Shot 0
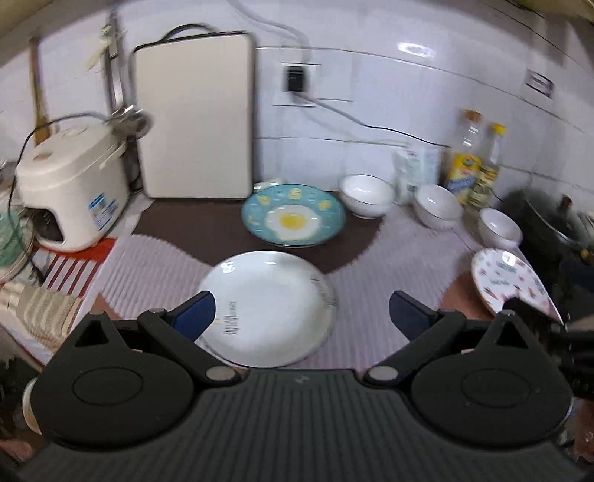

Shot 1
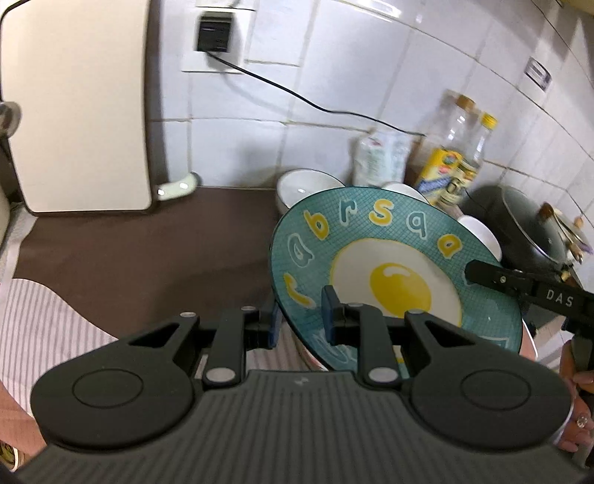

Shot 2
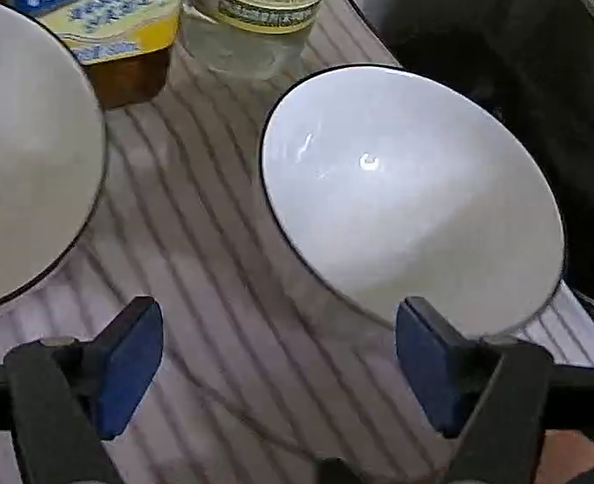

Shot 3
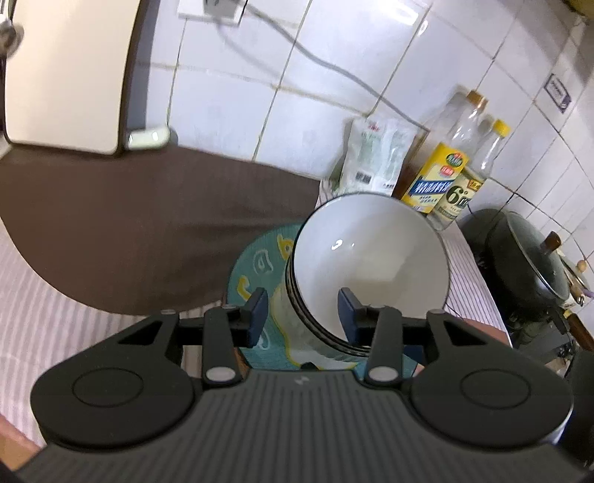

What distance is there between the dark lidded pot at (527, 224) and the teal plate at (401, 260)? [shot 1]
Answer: 500 mm
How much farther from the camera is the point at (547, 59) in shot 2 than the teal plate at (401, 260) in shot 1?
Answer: 79 mm
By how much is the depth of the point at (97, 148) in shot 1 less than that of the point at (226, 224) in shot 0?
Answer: 242 mm
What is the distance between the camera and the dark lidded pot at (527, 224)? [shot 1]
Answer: 462 mm
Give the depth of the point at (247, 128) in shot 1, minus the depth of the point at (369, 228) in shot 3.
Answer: 206 mm
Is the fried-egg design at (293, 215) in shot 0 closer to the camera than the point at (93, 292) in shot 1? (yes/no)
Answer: no
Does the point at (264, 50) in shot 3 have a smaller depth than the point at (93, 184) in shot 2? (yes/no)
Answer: no
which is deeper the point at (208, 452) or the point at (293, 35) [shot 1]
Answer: the point at (293, 35)
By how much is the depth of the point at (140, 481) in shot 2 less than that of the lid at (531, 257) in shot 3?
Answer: 207 mm
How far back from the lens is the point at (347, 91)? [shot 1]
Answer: 393 mm
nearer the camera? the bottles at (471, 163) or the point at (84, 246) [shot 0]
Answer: the point at (84, 246)
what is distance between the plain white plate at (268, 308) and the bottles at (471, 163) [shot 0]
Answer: 553 mm
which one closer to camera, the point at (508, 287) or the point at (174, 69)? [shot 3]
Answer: the point at (174, 69)
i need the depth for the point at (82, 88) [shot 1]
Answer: 247 mm
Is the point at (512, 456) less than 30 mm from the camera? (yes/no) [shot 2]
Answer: no
